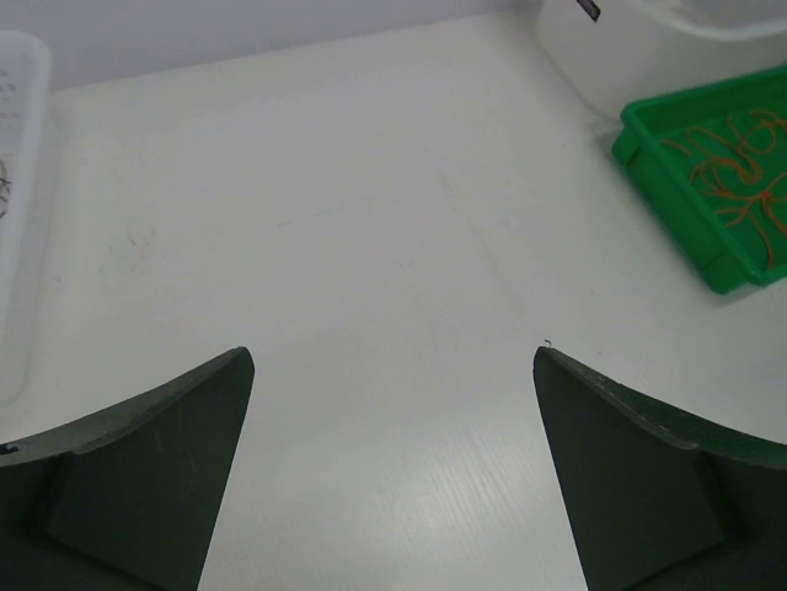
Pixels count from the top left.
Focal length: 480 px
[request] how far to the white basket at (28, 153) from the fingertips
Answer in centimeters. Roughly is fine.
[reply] 39
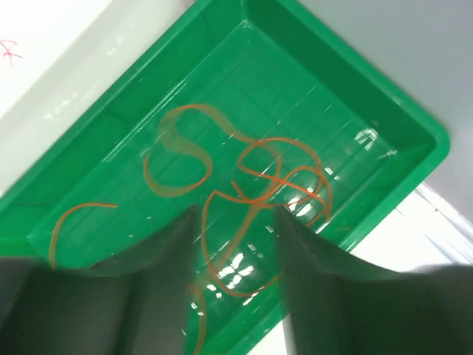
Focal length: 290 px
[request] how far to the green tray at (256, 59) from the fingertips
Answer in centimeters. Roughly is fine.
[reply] 26
